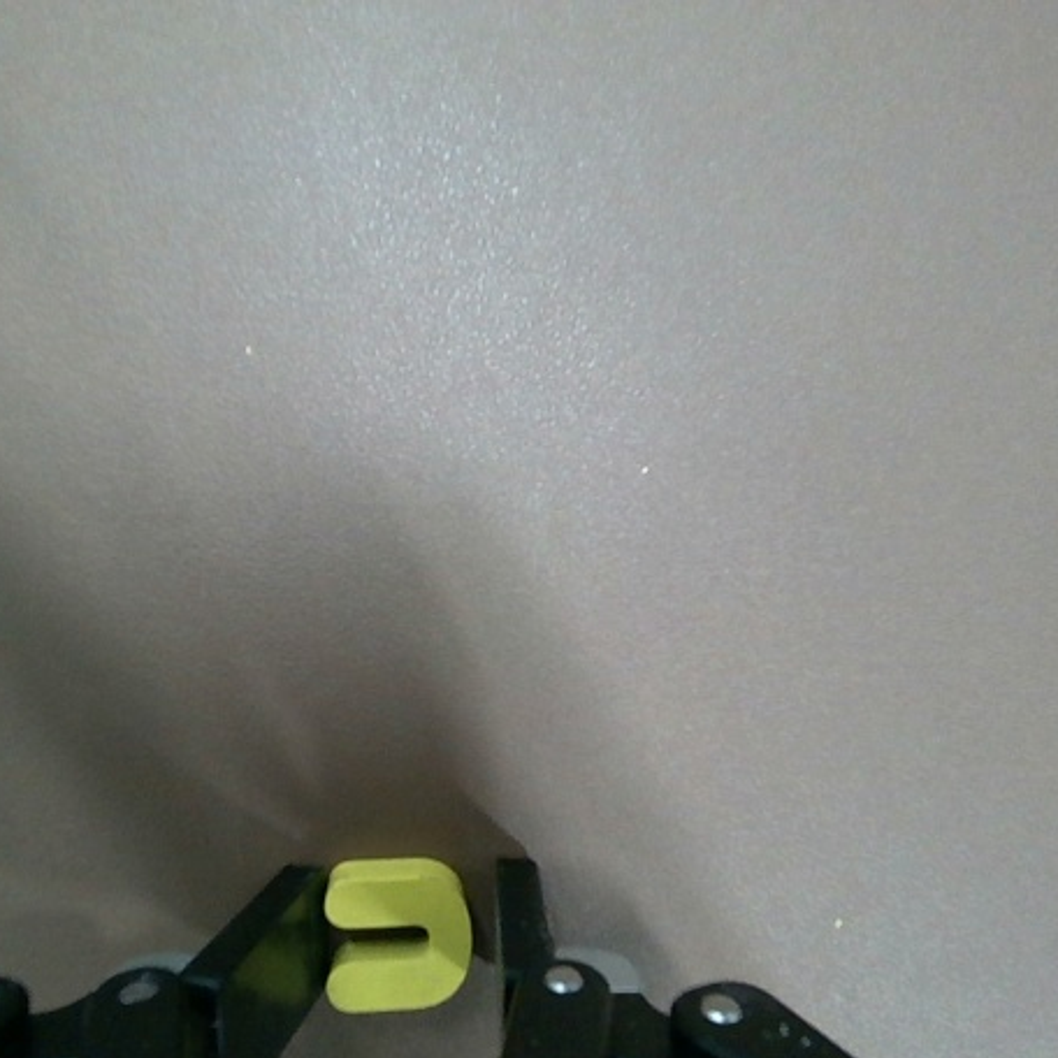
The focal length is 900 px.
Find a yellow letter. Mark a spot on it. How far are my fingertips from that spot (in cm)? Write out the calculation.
Where the fingertips would meet: pixel (401, 906), depth ≈ 16.4 cm
Yellow letter: pixel (374, 894), depth ≈ 14.5 cm
Forward = object depth - fingertip depth = 14.5 - 16.4 = -1.9 cm
Right of the fingertips ≈ -0.3 cm
Down from the fingertips ≈ -0.9 cm
Straight-line distance = √(forward² + right² + down²) = √((-1.9)² + (-0.3)² + (-0.9)²) = 2.1 cm
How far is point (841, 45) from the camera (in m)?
0.146
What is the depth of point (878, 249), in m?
0.150
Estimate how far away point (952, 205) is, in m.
0.150
